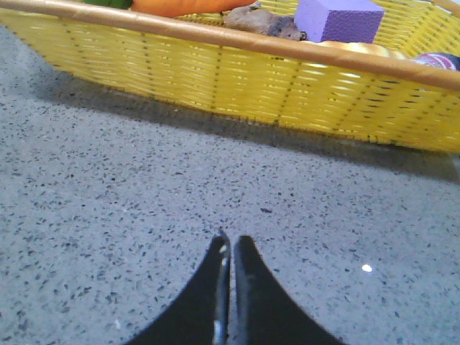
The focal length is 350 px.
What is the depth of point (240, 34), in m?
0.19
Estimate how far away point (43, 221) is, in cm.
16.5
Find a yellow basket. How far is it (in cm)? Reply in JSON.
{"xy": [189, 61], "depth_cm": 20.8}
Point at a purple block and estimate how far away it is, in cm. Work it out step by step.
Pixel: (343, 21)
Endpoints: (294, 20), (380, 21)
Apparent size = √((380 - 294)² + (21 - 20)²) = 86 px
Actual size ≈ 8.3 cm
Depth = focal length × actual size / apparent size = 350 × 8.3 / 86 = 33.8 cm
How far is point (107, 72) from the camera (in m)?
0.24
